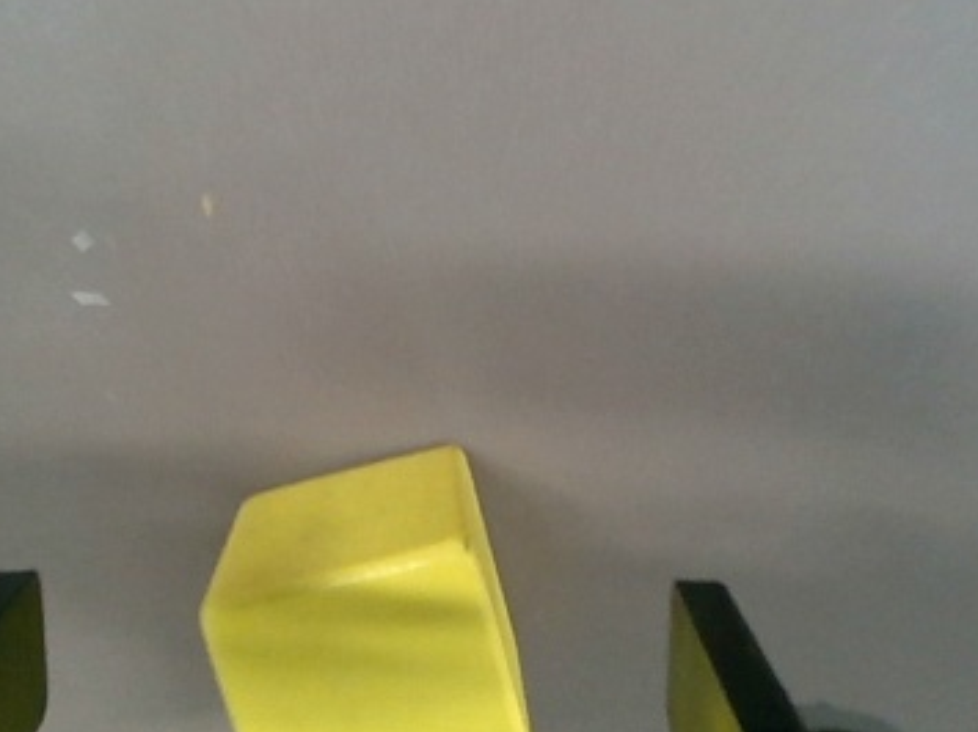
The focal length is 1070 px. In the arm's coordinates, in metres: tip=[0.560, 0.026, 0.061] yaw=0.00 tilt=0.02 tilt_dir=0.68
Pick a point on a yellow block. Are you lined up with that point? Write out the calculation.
Yellow block: at (367, 642)
Going straight down, the gripper lands at: (371, 560)
Gap right in the image ≈ -0.001 m
Gap up in the image ≈ -0.014 m
Image right, in the arm's axes = (cos(yaw), sin(yaw)) = (cos(0.00), sin(0.00)) = (1.000, 0.000)
Image up, in the arm's axes = (-sin(yaw), cos(yaw)) = (0.000, 1.000)
Move = gap right * image right + gap up * image up = -0.001 * (1.000, 0.000) + (-0.014) * (0.000, 1.000) = (-0.001, -0.014) m
New position = tip + move = (0.560, 0.026) + (-0.001, -0.014) = (0.559, 0.012) m
Length of the move = sqrt((-0.001)^2 + (-0.014)^2) = 0.014 m
Lined up (within 0.02 m)? 0.014 < 0.02, so yes
